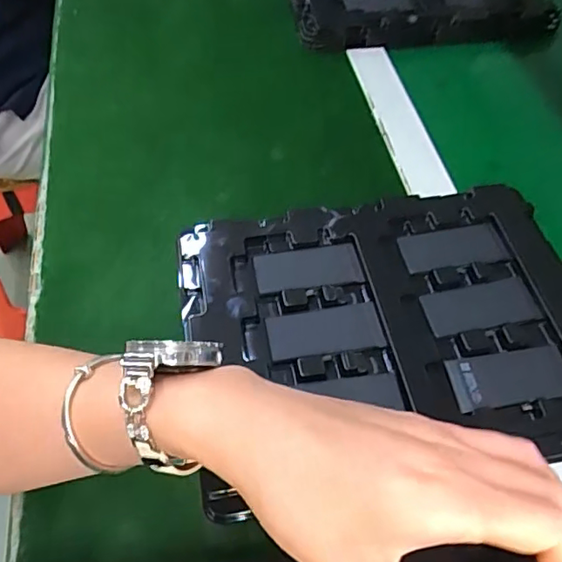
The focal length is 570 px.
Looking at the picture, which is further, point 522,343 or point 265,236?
point 265,236

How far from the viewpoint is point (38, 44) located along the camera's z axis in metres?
0.731

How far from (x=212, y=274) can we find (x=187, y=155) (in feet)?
0.475

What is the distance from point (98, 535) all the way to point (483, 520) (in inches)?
8.25

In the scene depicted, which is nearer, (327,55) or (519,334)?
(519,334)

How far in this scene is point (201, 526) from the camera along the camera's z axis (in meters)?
0.313

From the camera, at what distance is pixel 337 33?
59.7 centimetres

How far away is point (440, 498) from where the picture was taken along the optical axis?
0.202 meters

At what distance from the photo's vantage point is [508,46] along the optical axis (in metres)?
0.607

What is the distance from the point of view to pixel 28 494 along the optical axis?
0.305 m

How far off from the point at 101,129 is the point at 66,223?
0.343ft

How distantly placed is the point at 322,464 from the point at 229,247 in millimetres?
234

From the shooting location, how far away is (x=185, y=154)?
49.7 centimetres

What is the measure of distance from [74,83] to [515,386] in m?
0.471

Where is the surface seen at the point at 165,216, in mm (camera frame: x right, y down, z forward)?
(-94, -52, 463)

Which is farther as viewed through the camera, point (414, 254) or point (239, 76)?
point (239, 76)

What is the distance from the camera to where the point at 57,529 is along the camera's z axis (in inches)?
11.91

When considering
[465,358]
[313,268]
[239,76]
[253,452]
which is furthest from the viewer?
[239,76]

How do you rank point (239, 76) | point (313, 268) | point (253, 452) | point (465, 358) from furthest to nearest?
point (239, 76) → point (313, 268) → point (465, 358) → point (253, 452)

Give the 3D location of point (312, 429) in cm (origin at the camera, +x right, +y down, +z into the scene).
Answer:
(1.2, 5.8, 21.9)

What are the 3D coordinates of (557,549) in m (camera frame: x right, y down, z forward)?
(0.099, 0.096, 0.200)

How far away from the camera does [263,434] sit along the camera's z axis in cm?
22.1

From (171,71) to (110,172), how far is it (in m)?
0.124
